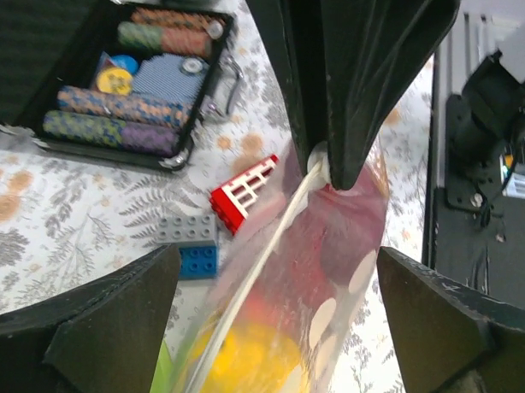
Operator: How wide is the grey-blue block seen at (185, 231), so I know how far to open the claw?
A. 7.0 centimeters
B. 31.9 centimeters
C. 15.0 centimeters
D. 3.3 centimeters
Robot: D. 3.3 centimeters
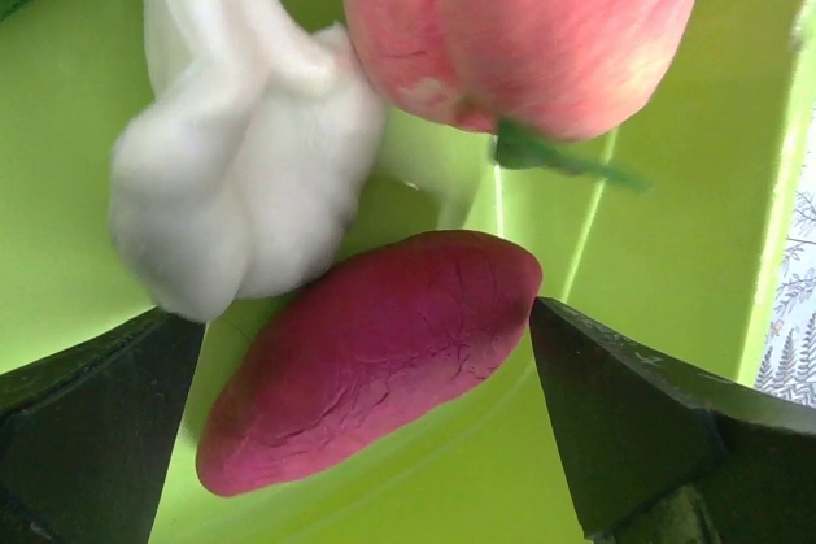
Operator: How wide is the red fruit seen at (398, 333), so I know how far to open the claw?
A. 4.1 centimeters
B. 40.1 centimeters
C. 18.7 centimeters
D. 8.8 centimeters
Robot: A. 4.1 centimeters
